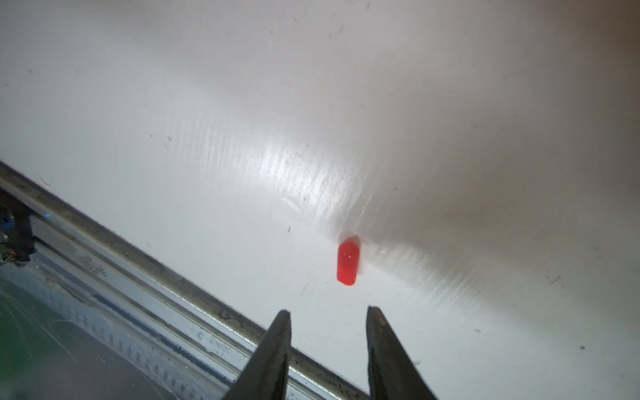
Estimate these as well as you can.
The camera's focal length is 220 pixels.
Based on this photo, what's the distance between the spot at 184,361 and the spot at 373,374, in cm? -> 21.9 cm
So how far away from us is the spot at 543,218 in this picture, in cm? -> 10.2 cm
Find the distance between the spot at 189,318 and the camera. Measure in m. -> 0.187 m
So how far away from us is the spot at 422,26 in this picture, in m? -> 0.091 m
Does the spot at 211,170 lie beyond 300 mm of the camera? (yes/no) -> No
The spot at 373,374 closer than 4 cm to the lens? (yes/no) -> No
